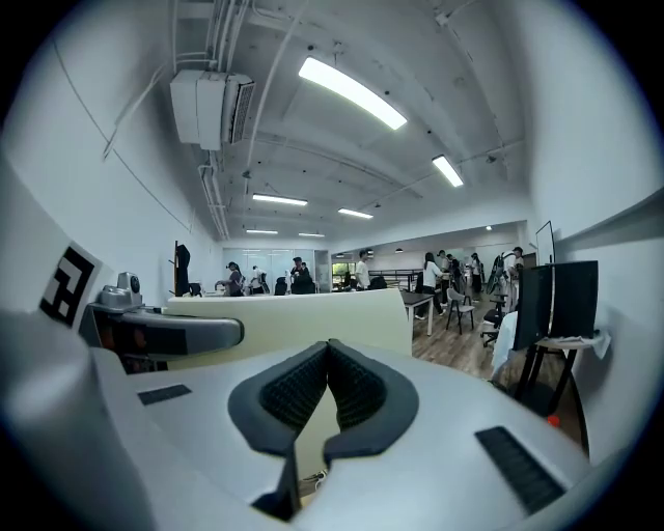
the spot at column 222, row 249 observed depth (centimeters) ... 494
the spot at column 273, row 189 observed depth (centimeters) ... 401
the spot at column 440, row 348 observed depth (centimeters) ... 187
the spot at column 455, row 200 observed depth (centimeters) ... 328
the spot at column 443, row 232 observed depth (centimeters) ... 370
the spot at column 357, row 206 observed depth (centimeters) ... 523
